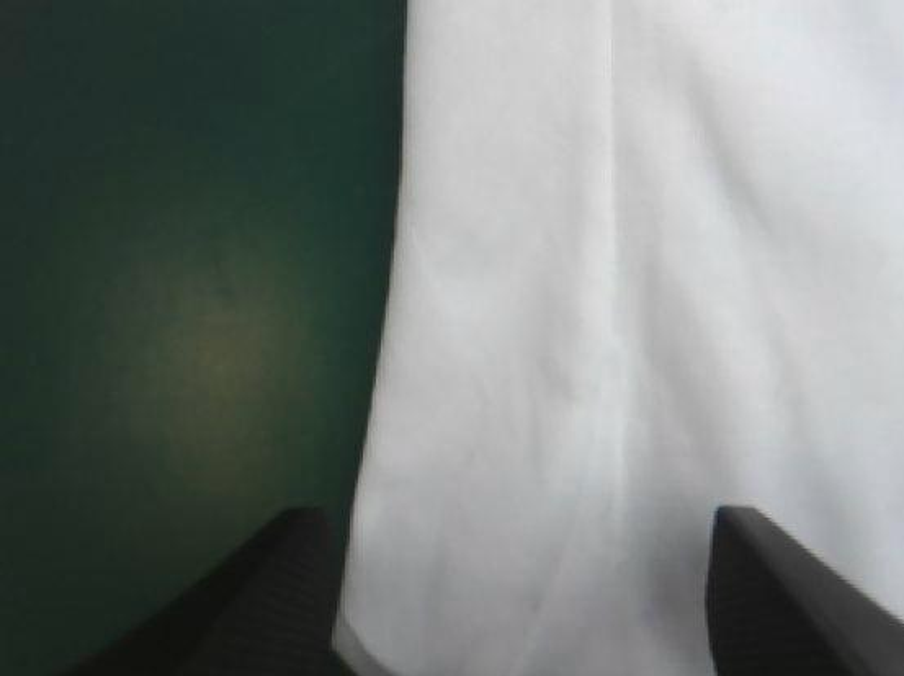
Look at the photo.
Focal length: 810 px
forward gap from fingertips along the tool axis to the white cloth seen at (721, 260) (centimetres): 4
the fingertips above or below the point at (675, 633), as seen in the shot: above
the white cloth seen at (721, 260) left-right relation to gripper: right
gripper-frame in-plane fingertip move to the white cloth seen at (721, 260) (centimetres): right by 4, then up by 4
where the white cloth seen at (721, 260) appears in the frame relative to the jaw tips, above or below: above
